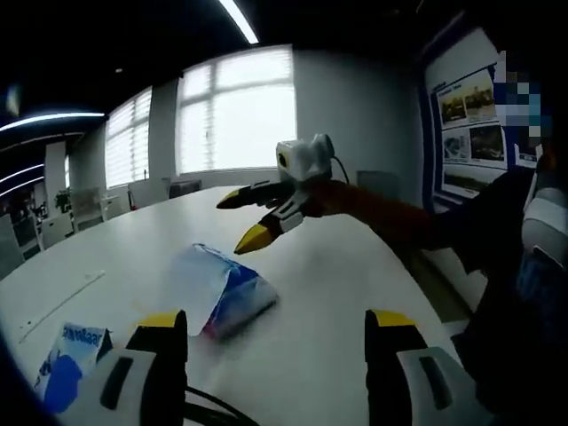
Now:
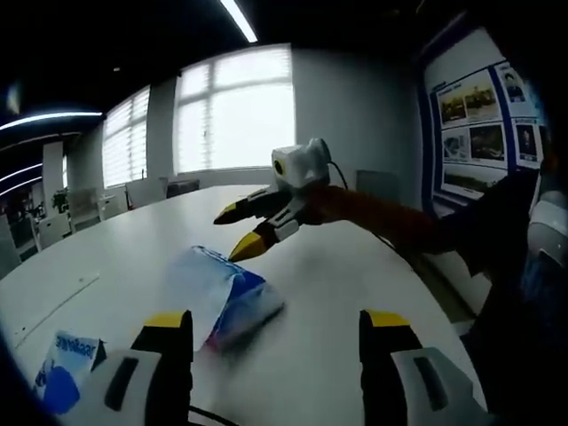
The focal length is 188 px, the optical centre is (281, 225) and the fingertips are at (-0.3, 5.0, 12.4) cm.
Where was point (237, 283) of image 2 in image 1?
[232, 276]
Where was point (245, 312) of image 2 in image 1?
[240, 303]
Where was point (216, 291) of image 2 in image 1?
[213, 284]
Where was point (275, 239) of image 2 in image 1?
[280, 230]
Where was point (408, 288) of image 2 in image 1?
[403, 285]
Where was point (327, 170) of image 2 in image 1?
[329, 165]
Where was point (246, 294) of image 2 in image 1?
[240, 287]
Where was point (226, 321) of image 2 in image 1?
[223, 310]
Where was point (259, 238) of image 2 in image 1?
[265, 230]
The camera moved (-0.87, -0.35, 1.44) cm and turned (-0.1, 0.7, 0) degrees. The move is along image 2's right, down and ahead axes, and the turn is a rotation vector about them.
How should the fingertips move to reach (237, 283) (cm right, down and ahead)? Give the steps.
Same point in image 1: (232, 276)
Lens distortion: small
Without the rotation = (232, 276) rotated by (0.1, -0.7, 0) degrees = (230, 276)
Disparity in x = 230 - 237 = -7 px, too small to triangulate
Depth: about 16.7 cm
Right of the camera: about -4.2 cm
Down from the camera: about 5.4 cm
From the fingertips = (right, down, depth) - fingertips = (-4.2, 5.4, 16.7) - (-0.3, 5.0, 12.4) = (-3.9, 0.4, 4.3) cm
Between the fingers? no
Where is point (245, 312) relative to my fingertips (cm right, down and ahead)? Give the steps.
Same point in image 1: (240, 303)
Lens distortion: small
Without the rotation = (240, 303) rotated by (0.1, -0.7, 0) degrees = (238, 303)
Disparity in y = 303 - 312 = -9 px, too small to triangulate
Depth: about 16.5 cm
Right of the camera: about -3.5 cm
Down from the camera: about 8.3 cm
From the fingertips = (right, down, depth) - fingertips = (-3.5, 8.3, 16.5) - (-0.3, 5.0, 12.4) = (-3.2, 3.3, 4.1) cm
Between the fingers? no
